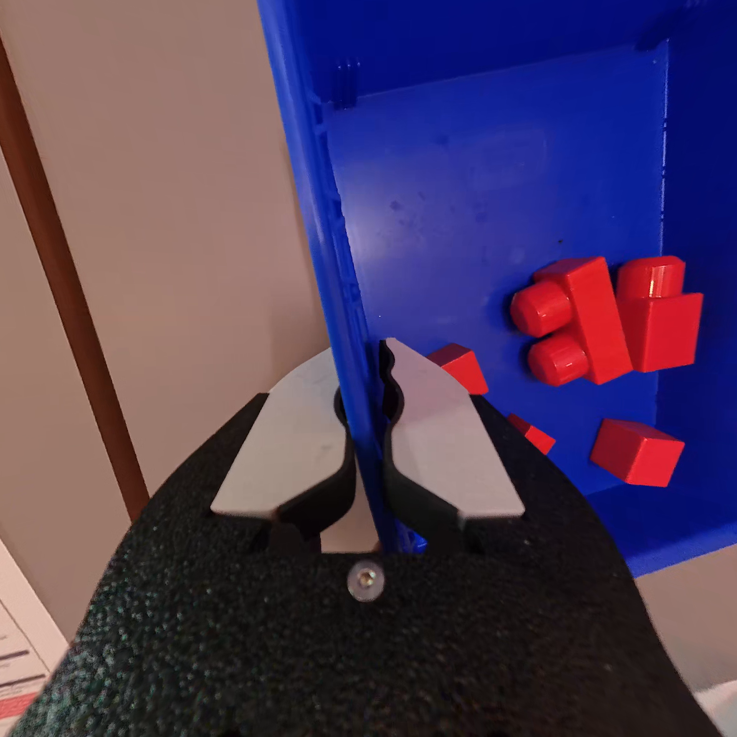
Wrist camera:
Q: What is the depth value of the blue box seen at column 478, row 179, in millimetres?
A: 161 millimetres
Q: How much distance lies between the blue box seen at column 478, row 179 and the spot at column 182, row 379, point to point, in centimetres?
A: 20.6 centimetres
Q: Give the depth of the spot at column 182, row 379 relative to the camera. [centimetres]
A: 19.3 centimetres
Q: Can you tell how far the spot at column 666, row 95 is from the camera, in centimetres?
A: 16.1 centimetres
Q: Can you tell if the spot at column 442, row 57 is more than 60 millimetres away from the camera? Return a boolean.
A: true
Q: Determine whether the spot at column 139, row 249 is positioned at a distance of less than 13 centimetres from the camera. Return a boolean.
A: false
